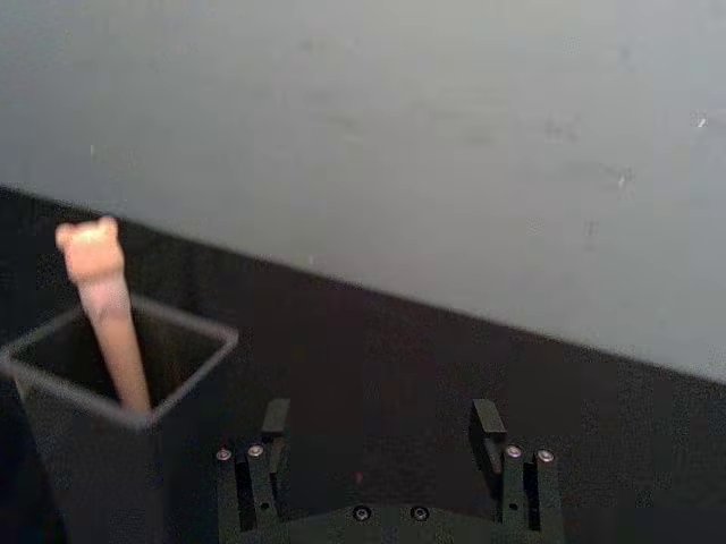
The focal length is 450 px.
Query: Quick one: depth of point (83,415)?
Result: 13.6 centimetres.
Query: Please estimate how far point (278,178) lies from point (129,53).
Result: 19.8 centimetres.
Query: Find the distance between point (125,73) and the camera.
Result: 46.3 centimetres.
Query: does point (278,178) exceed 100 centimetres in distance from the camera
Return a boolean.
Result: False
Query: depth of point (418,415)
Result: 31.6 centimetres.
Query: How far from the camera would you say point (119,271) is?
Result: 16.8 centimetres.
